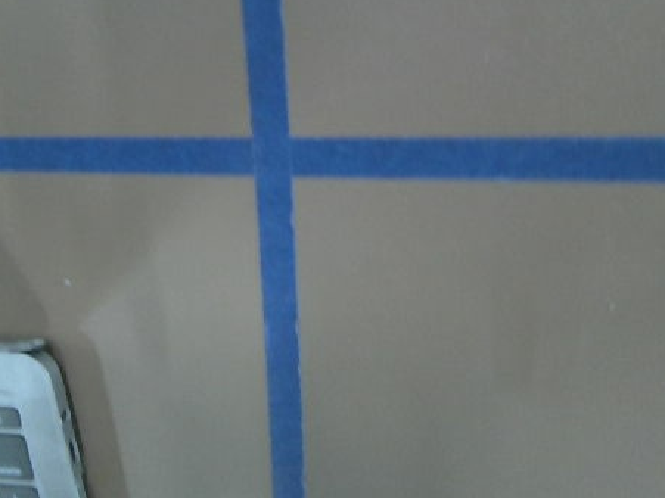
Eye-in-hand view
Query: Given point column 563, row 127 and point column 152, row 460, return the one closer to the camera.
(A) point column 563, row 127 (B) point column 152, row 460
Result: A
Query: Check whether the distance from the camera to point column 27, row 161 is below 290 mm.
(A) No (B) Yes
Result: B
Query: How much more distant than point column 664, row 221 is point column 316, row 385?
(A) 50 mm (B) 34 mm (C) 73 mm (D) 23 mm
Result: B
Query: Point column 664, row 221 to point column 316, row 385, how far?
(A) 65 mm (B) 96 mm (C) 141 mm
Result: B
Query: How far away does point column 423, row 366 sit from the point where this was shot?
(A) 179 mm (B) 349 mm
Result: A
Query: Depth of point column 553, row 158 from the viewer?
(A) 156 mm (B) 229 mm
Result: A
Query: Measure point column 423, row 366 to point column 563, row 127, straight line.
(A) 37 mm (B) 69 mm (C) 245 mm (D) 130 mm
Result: B
